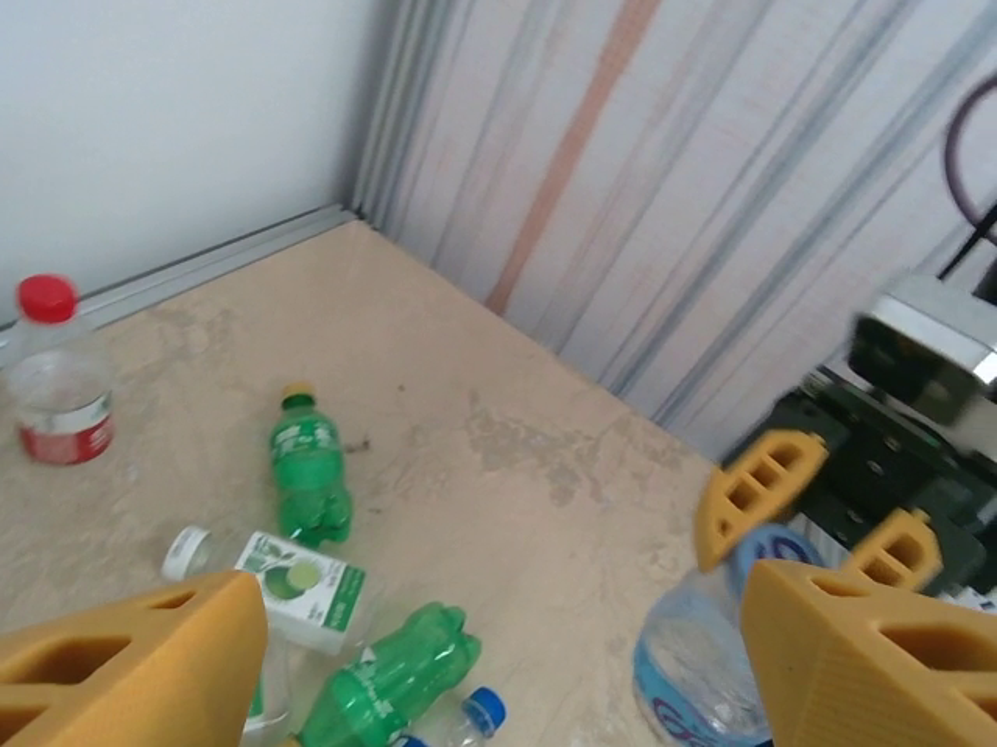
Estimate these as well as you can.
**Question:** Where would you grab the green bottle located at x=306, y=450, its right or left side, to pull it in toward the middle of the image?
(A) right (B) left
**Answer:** A

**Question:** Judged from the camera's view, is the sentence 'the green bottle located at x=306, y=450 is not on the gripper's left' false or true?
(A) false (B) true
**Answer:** A

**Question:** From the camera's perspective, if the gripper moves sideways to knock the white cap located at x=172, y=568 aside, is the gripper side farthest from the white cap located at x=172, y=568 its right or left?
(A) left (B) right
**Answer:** B

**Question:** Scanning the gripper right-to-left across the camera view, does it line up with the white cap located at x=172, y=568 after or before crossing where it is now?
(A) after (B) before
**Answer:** A

